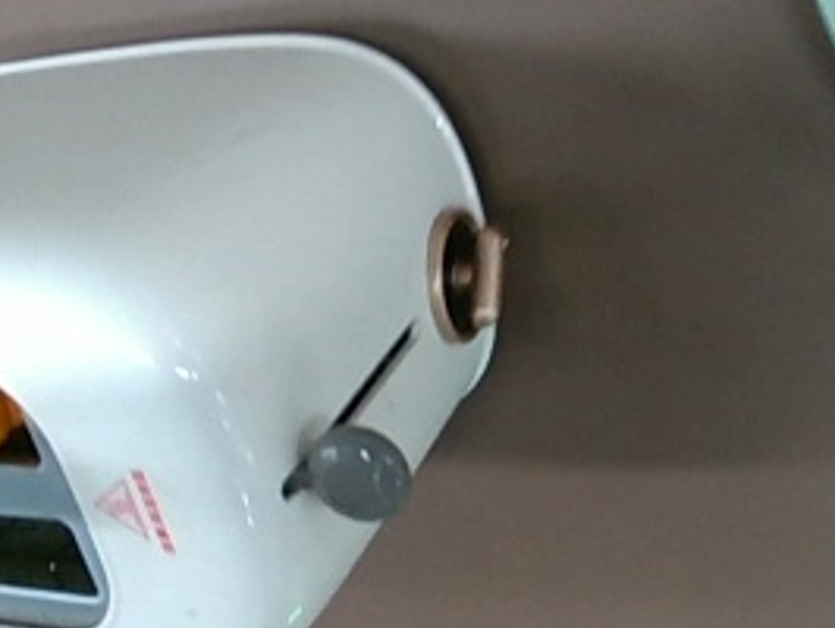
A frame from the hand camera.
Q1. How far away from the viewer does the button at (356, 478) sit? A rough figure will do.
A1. 27 centimetres

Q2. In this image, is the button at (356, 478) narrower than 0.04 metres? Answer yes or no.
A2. yes

